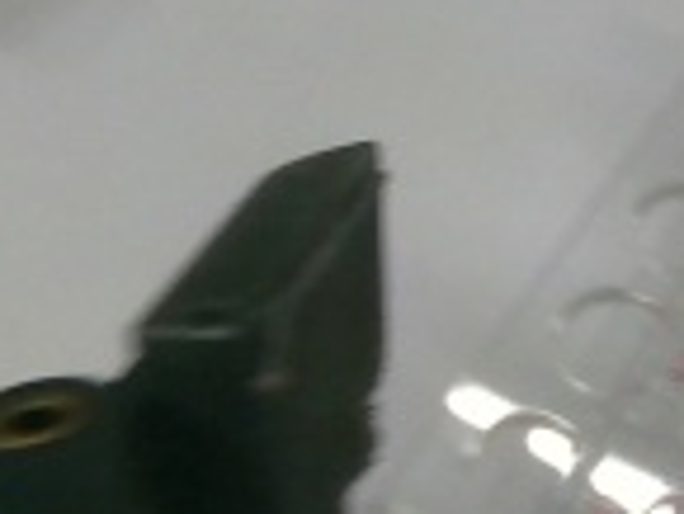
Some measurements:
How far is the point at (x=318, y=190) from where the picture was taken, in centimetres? I'd estimate 8.9 centimetres.
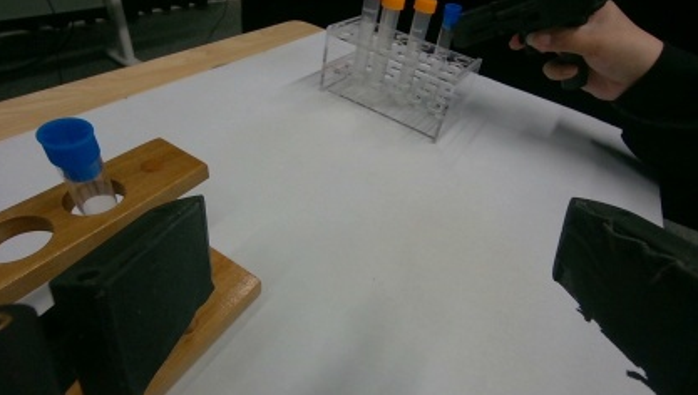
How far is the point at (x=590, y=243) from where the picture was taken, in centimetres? I'd estimate 7.5 centimetres.
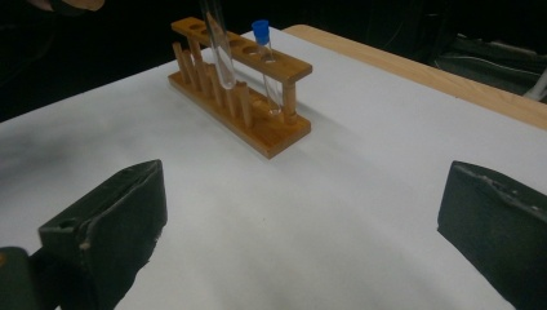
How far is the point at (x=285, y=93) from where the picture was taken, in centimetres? I'd estimate 29.7 centimetres.
